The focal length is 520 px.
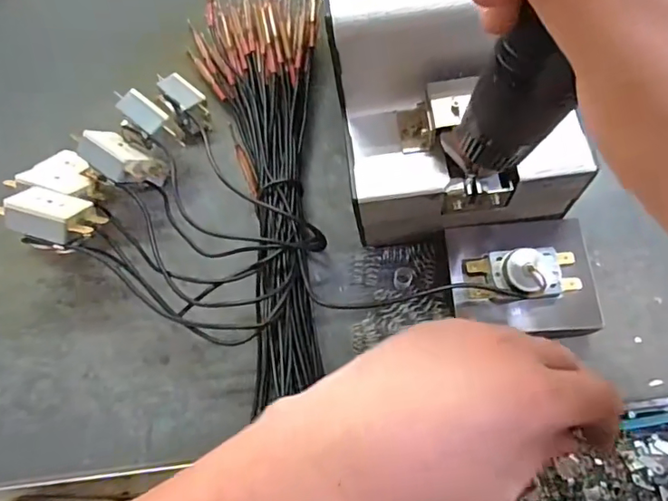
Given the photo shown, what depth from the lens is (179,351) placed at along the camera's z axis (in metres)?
0.338

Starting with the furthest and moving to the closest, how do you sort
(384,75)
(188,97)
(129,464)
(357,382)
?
(188,97) > (129,464) > (384,75) > (357,382)

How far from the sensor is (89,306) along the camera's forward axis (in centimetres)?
35.4

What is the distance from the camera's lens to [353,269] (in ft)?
1.105

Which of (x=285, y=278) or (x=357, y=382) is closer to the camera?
(x=357, y=382)

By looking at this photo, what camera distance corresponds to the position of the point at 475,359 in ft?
0.722

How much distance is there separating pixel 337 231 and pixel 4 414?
239mm

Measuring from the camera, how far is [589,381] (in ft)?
0.707

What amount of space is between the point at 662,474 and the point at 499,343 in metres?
0.157

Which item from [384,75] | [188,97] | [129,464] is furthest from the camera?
[188,97]

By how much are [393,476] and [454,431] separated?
1.12 inches

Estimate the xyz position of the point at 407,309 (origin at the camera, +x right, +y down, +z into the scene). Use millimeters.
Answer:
(45, 35, 321)

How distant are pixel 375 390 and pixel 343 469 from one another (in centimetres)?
3.2

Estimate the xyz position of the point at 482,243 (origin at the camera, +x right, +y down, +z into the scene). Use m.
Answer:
(0.090, -0.005, 0.312)

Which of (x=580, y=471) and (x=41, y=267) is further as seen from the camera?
(x=41, y=267)

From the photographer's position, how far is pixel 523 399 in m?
0.207

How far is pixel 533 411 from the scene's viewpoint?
208 millimetres

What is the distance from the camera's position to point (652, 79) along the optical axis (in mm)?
105

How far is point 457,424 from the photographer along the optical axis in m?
0.205

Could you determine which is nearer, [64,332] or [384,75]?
[384,75]

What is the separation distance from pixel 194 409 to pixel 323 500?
0.156 m

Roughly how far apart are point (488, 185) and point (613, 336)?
12.4 centimetres

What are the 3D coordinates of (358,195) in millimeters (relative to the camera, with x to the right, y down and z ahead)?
(13, -29, 271)
